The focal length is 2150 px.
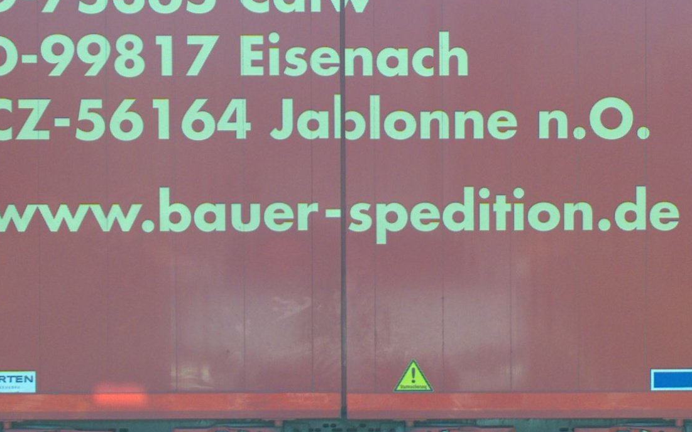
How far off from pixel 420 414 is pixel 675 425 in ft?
2.46

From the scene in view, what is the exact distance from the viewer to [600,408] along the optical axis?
626 cm

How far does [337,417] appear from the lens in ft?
20.6

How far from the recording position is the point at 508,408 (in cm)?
627

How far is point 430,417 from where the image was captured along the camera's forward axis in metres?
6.29

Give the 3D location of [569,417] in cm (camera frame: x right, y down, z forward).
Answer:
(65, 58, 627)

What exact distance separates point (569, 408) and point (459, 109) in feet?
3.11

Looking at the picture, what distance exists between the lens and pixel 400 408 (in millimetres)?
6283

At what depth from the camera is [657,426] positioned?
6312 mm

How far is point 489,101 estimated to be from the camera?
6.36 meters

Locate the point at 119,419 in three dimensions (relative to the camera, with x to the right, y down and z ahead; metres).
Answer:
(-0.66, 0.59, 6.30)

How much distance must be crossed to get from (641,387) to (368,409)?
0.89m

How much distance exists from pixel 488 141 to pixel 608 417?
2.96 feet

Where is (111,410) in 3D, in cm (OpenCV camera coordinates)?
(-69, 57, 632)

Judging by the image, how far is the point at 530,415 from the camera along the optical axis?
6310mm

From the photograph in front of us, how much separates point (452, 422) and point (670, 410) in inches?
25.2

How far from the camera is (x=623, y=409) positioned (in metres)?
6.29

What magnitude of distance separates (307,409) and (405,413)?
0.95 feet
